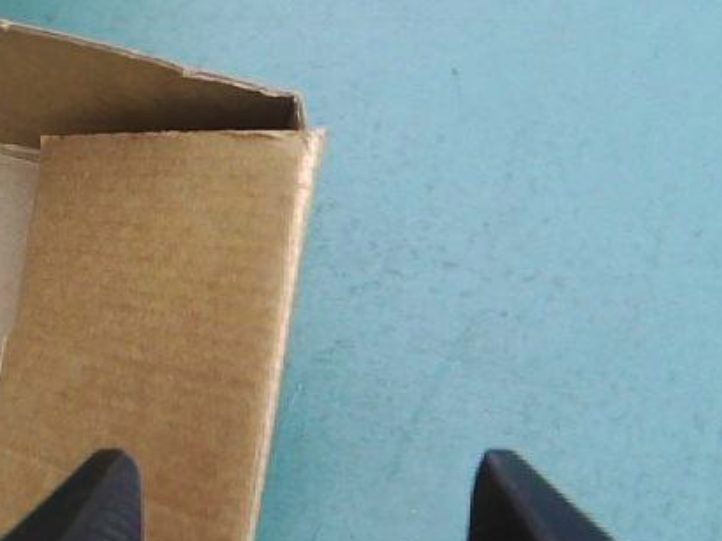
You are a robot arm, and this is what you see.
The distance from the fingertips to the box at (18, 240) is 18.8 cm.
